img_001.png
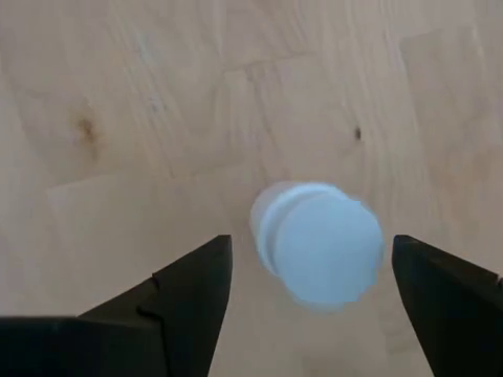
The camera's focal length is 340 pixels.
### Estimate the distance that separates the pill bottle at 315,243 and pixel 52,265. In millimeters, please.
128 millimeters

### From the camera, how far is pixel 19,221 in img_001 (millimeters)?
159 millimeters

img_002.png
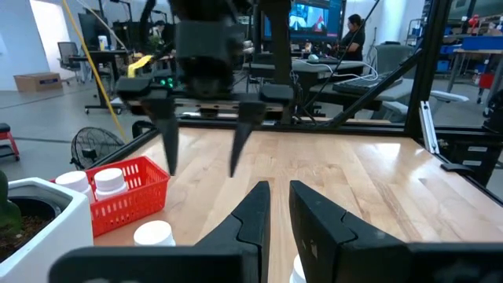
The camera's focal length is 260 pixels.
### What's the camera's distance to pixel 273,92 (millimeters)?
274 millimeters

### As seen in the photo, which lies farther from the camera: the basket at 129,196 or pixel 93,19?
pixel 93,19

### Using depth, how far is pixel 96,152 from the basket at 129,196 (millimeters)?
1617 millimeters

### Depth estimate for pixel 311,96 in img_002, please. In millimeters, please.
1048 millimeters

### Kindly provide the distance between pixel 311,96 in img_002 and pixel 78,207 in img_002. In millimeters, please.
956 millimeters

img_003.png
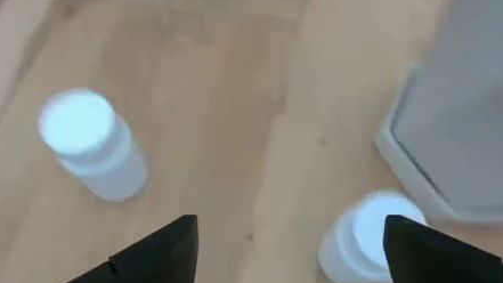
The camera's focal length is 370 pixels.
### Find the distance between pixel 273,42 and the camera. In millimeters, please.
299 millimeters

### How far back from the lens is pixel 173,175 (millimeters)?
243 millimeters

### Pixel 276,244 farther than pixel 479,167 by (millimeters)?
45 millimeters

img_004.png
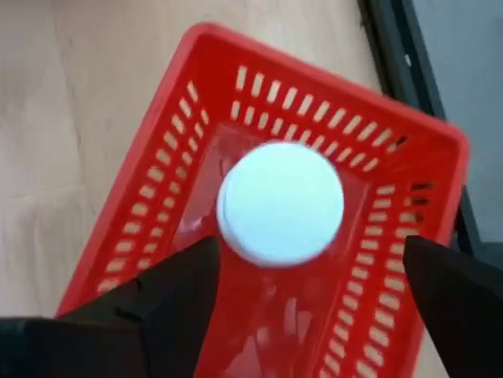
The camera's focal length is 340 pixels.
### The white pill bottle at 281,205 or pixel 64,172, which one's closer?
the white pill bottle at 281,205

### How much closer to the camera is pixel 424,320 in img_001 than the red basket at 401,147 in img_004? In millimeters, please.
52 millimeters

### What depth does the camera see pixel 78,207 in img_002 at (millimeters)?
206 millimeters

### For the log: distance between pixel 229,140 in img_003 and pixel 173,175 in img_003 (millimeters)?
45 millimeters

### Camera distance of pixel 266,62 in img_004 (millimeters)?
118 millimeters

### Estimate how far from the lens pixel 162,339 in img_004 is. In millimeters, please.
69 millimeters

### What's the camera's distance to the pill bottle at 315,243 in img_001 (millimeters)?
98 millimeters

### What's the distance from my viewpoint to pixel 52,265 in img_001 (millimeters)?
161 millimeters

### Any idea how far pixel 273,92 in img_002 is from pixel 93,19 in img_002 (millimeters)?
4397 millimeters

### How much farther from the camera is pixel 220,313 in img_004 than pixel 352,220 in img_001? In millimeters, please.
59 millimeters

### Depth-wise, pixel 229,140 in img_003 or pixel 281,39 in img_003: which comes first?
pixel 229,140 in img_003

